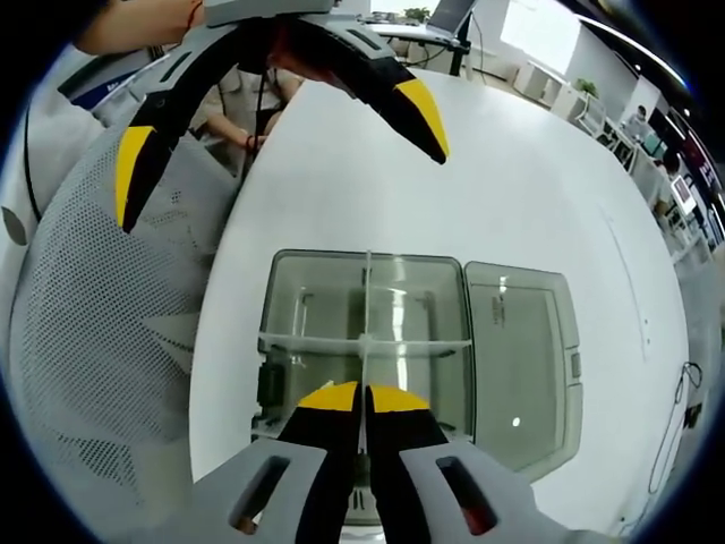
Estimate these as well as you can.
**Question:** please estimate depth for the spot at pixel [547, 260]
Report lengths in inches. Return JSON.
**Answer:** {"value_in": 7.9}

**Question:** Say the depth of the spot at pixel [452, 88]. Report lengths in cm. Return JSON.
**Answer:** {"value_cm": 39.0}

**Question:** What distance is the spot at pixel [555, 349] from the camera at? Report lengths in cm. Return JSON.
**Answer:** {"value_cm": 13.8}

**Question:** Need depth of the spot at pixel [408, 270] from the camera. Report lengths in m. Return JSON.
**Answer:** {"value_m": 0.150}

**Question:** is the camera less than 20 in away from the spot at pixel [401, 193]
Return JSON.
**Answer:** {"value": true}

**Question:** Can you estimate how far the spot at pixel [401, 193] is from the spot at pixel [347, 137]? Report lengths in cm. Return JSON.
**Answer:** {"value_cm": 11.9}

